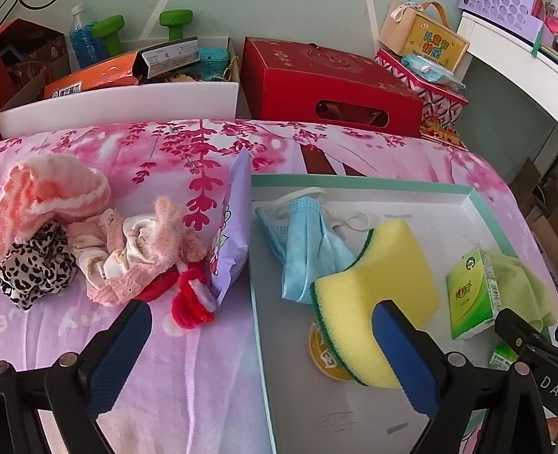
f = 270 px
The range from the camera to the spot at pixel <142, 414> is 12 centimeters.
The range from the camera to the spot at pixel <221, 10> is 46 centimeters.
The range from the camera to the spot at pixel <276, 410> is 14 centimeters.
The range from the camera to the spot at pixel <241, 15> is 47 centimeters.
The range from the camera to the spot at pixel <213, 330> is 17 centimeters.
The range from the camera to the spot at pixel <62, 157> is 13 centimeters.
